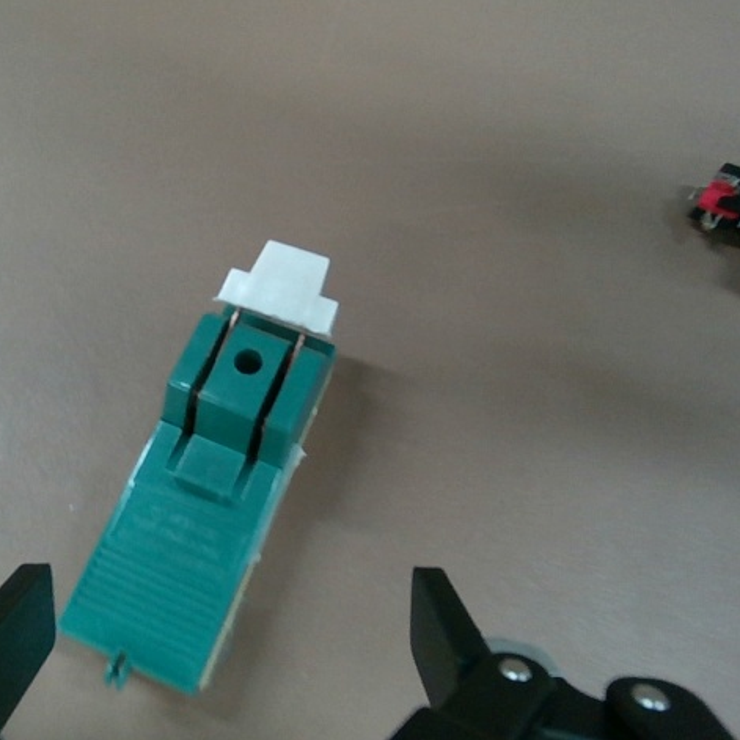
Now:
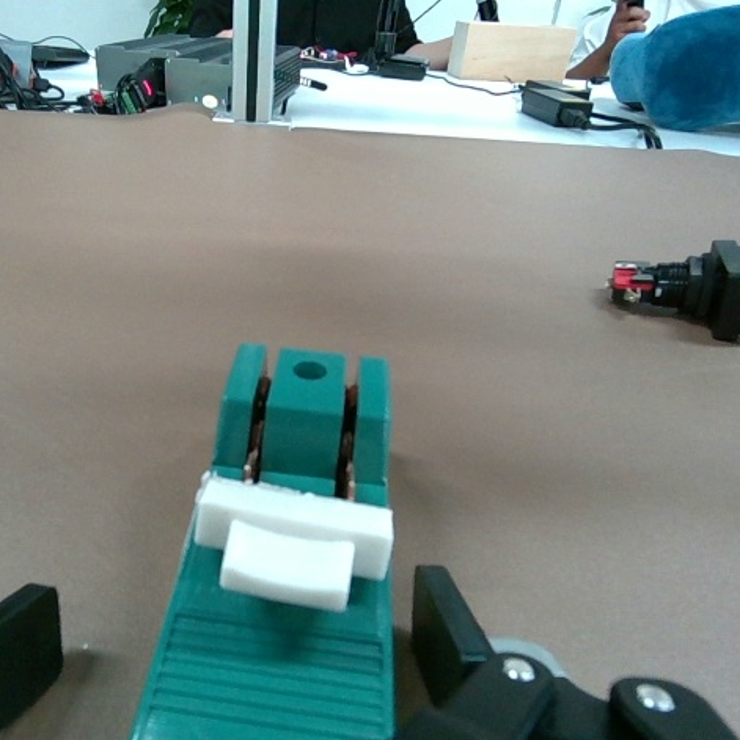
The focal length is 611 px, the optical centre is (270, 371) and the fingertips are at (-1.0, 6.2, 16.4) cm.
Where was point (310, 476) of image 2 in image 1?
[228, 448]
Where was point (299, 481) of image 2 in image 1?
[220, 448]
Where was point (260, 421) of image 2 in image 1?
[193, 406]
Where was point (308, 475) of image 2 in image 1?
[227, 446]
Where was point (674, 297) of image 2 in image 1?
out of view
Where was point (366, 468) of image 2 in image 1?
[270, 456]
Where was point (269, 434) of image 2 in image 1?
[199, 417]
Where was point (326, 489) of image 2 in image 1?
[238, 458]
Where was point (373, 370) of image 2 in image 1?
[302, 369]
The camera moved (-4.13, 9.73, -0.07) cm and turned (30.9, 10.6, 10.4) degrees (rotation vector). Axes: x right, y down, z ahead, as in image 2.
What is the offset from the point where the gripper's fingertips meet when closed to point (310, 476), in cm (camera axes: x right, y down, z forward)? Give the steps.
Same point in image 1: (228, 448)
Lens distortion: small
Corrected for the turn = (228, 448) rotated by (-30.9, -10.6, -10.4) degrees = (138, 881)
Shift in y = 881 - 476 = 405 px
Pixels from centre = 881 - 371 = 510 px
Depth = (focal length · move down - pixels from centre · move ahead) / shift = (611 · 9.73 - 510 · (-0.07)) / 405 = (5945.03 - (-35.7)) / 405 = 5980.73 / 405 = 14.8 cm
Right of the camera = (x - centre x) · depth / focal length = (310 - 270) · 14.8 / 611 = 1.0 cm
Down from the camera = (y - centre y) · depth / focal length = (476 - 371) · 14.8 / 611 = 2.5 cm
Offset = (right, down, depth) - fingertips = (1.0, 2.5, 14.8) - (-1.0, 6.2, 16.4) = (2.0, -3.7, -1.6) cm
Between the fingers? no
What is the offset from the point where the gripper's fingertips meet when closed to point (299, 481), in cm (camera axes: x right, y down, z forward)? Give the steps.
Same point in image 1: (220, 448)
Lens distortion: small
Corrected for the turn = (220, 448) rotated by (-30.9, -10.6, -10.4) degrees = (127, 884)
Shift in y = 884 - 481 = 403 px
Pixels from centre = 884 - 371 = 513 px
Depth = (focal length · move down - pixels from centre · move ahead) / shift = (611 · 9.73 - 513 · (-0.07)) / 403 = (5945.03 - (-35.91)) / 403 = 5980.94 / 403 = 14.8 cm
Right of the camera = (x - centre x) · depth / focal length = (299 - 270) · 14.8 / 611 = 0.7 cm
Down from the camera = (y - centre y) · depth / focal length = (481 - 371) · 14.8 / 611 = 2.7 cm
Offset = (right, down, depth) - fingertips = (0.7, 2.7, 14.8) - (-1.0, 6.2, 16.4) = (1.7, -3.5, -1.6) cm
Between the fingers? no
